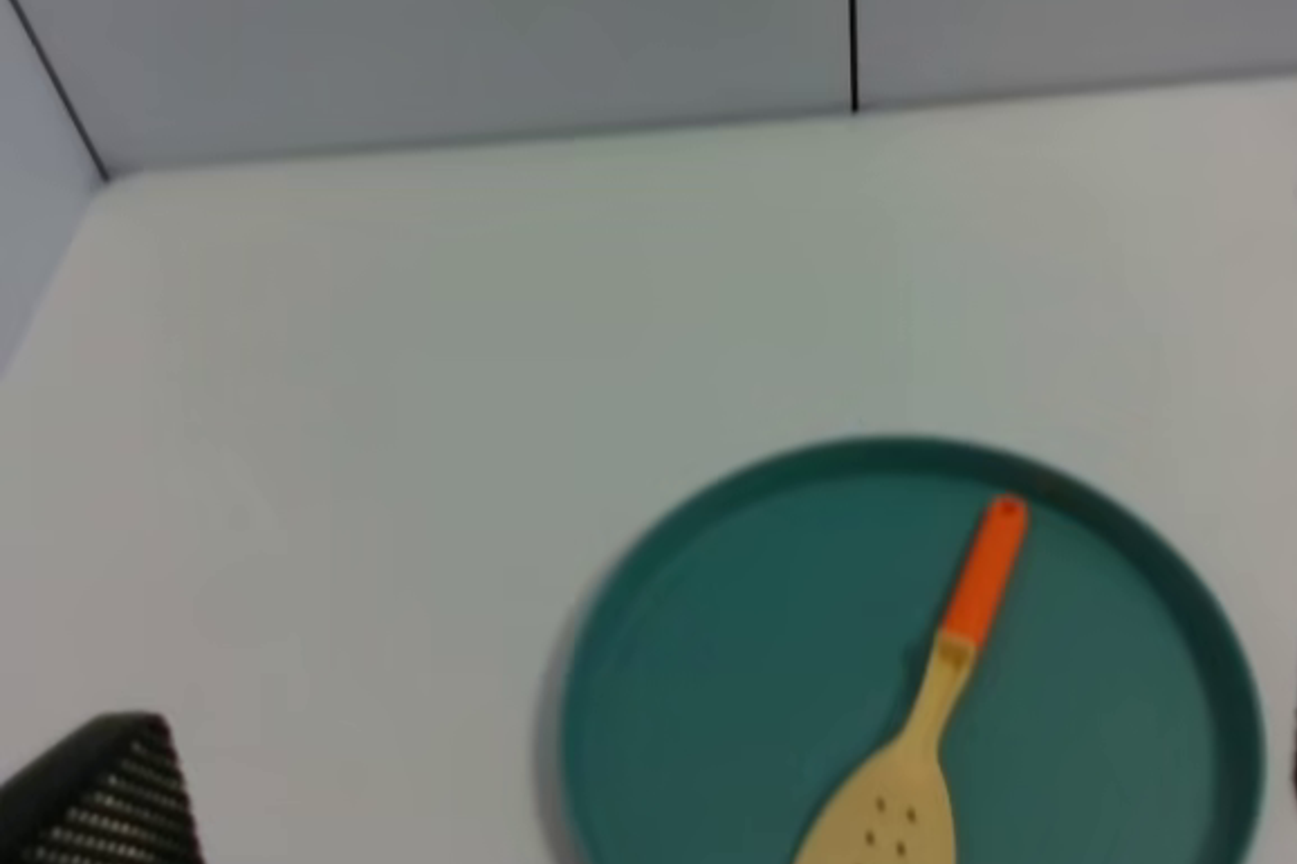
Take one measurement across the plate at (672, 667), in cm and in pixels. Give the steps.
Actual size ≈ 23.0 cm
Edges: (568, 663), (1246, 663)
Size in the image = 1246 - 568 = 678 px
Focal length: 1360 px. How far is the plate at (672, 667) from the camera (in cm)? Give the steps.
Depth = focal length × actual size / size in the image = 1360 × 23.0 / 678 = 46.1 cm
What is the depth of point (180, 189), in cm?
76.0
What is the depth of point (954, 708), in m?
0.474
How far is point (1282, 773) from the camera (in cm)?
45.0
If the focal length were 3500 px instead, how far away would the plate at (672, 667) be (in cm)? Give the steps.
Depth = focal length × actual size / size in the image = 3500 × 23.0 / 678 = 118.7 cm
